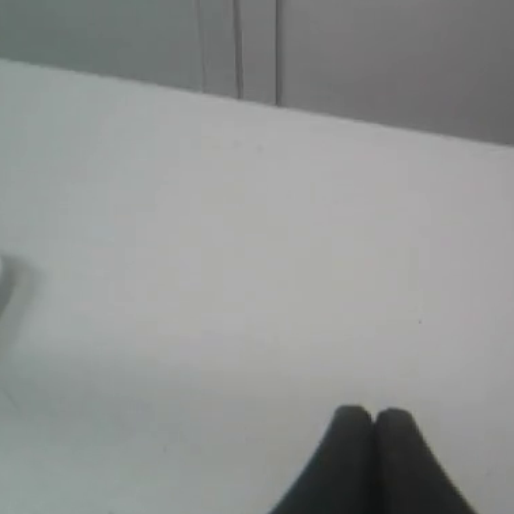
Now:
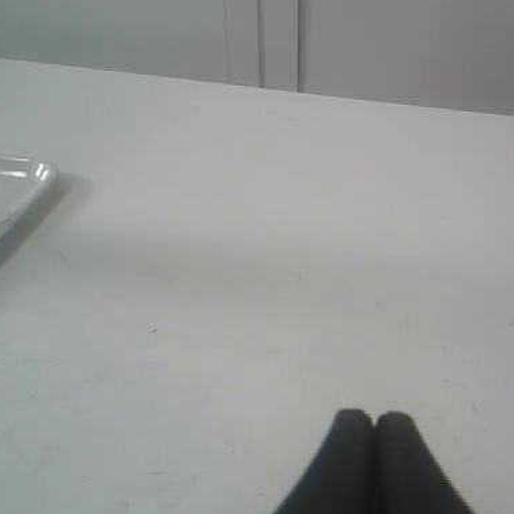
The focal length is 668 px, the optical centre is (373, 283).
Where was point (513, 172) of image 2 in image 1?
[495, 240]
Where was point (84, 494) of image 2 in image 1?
out of view
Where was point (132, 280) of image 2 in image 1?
[85, 433]
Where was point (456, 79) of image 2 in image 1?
[445, 34]
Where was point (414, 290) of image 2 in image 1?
hidden
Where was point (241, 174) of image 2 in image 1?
[203, 254]
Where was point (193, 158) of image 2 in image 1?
[151, 229]
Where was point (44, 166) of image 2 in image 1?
out of view
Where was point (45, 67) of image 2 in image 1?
out of view
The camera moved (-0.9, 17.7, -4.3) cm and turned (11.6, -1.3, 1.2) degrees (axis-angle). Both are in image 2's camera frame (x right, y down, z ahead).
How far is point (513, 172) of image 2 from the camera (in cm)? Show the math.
In image 1: (495, 240)
Lens distortion: small
Corrected for the turn = (495, 240) rotated by (-11.6, 1.3, -1.2) degrees = (512, 373)
Parallax in y = 373 - 172 = 201 px
Pixels from centre = 373 - 283 = 90 px
Depth = (focal length × move down - pixels from centre × move ahead) / parallax = (668 × 17.7 - 90 × (-4.3)) / 201 = (11823.6 - (-387)) / 201 = 12210.6 / 201 = 60.7 cm
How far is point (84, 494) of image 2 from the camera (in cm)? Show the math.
In image 1: out of view, so can't triangulate
Depth ≈ 29.9 cm
